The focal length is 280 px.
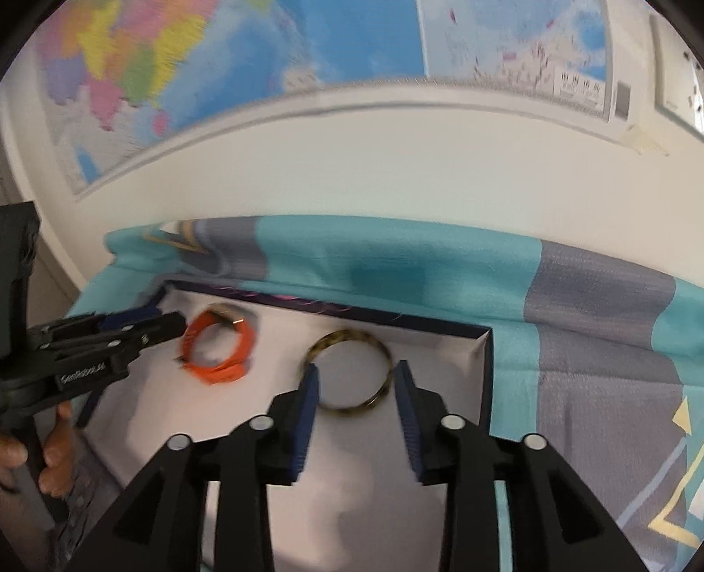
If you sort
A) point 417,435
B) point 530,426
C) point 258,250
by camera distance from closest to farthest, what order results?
point 417,435, point 530,426, point 258,250

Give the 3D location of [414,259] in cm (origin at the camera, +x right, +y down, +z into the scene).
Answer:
(5.0, -2.2, 22.0)

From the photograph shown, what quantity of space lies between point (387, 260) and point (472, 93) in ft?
0.49

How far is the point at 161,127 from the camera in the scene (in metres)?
0.22

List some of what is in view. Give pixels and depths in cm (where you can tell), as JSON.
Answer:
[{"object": "bangle", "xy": [348, 375]}, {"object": "watch", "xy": [216, 352], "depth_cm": 20.5}, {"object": "map", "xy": [261, 56]}]

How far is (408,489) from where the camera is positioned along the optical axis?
4.73 inches

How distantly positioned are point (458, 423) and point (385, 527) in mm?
93

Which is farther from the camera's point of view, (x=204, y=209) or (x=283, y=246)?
(x=204, y=209)

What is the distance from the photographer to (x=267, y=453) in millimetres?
67

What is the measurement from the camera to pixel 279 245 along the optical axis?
0.26 meters

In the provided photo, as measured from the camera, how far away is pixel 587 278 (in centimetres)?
16.7

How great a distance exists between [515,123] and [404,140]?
0.268 feet

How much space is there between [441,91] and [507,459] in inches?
7.85

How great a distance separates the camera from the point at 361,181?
0.21 metres

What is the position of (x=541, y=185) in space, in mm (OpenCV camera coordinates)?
(137, -76, 160)

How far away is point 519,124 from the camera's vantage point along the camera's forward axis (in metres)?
0.14

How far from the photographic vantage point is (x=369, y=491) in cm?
12.3

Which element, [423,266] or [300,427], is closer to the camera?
[300,427]
